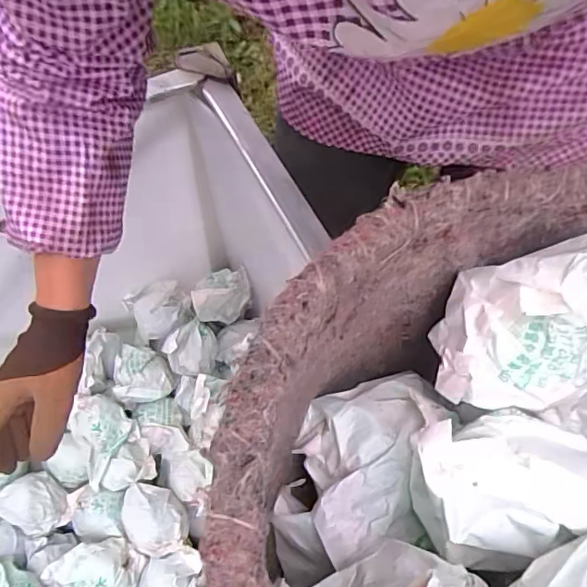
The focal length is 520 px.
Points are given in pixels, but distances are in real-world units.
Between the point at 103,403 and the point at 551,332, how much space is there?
707 millimetres

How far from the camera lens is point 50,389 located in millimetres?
448

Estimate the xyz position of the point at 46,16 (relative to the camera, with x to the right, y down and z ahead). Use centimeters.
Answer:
(-16.5, -18.0, 35.9)

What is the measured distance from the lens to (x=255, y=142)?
546 mm

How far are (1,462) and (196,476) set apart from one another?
14.90 inches

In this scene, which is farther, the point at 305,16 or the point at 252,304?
the point at 252,304

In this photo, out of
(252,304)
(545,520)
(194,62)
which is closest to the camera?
(545,520)

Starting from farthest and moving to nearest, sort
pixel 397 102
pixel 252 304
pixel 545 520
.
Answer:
pixel 252 304 → pixel 397 102 → pixel 545 520

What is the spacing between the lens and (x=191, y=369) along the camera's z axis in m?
0.844

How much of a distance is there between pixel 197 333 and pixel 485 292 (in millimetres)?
609

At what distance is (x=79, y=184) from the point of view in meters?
0.427

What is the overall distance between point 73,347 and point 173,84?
0.307 m

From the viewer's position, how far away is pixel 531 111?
523mm

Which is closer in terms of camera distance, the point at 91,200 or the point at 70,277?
the point at 91,200

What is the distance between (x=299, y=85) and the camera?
22.35 inches

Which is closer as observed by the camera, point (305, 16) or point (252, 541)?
point (252, 541)

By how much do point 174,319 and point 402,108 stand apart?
50.4cm

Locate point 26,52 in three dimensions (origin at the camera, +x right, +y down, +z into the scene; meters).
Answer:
(-0.197, -0.173, 0.392)

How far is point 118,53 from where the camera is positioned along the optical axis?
0.402 metres

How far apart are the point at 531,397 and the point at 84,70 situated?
0.381m

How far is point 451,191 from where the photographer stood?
26.2cm

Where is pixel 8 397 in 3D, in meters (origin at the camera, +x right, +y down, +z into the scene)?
(-0.256, 0.095, 0.438)

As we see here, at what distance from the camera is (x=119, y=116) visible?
0.442 meters
